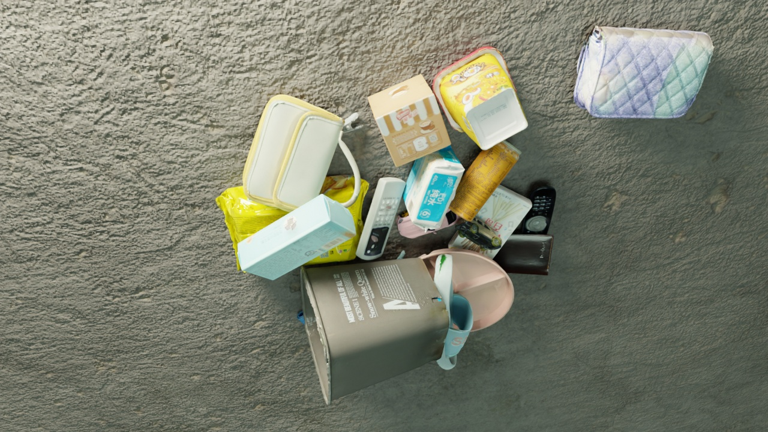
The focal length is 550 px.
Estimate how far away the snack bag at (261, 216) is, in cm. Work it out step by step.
Opposite edges: (216, 204), (368, 188)
True size: about 26.1 cm
Size in pixels = sqrt((368 - 216)^2 + (204 - 188)^2) = 153 px
Depth = focal length * true size / size in pixels = 550 * 26.1 / 153 = 93.8 cm
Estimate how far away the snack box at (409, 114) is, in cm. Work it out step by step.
Opposite edges: (394, 84), (425, 156)
True size: about 11.9 cm
Size in pixels = sqrt((425 - 394)^2 + (156 - 84)^2) = 78 px
Depth = focal length * true size / size in pixels = 550 * 11.9 / 78 = 83.9 cm
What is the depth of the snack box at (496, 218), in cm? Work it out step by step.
Opposite edges: (448, 246), (530, 200)
True size: about 17.4 cm
Size in pixels = sqrt((530 - 448)^2 + (246 - 200)^2) = 94 px
Depth = focal length * true size / size in pixels = 550 * 17.4 / 94 = 101.8 cm
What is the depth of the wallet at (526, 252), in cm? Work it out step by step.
Opposite edges: (493, 259), (550, 259)
True size: about 11.2 cm
Size in pixels = 550 - 493 = 57 px
Depth = focal length * true size / size in pixels = 550 * 11.2 / 57 = 108.1 cm
